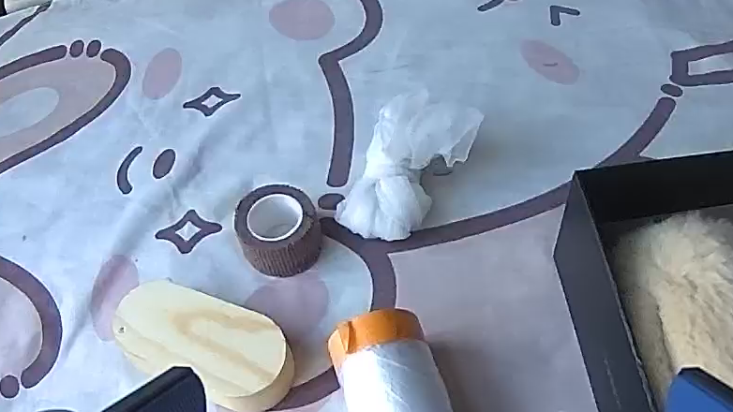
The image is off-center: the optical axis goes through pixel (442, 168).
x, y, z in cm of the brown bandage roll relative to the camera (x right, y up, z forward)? -8.4, -0.9, 36.5
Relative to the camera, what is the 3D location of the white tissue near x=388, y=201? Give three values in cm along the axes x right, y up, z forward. -2.5, 0.6, 35.6
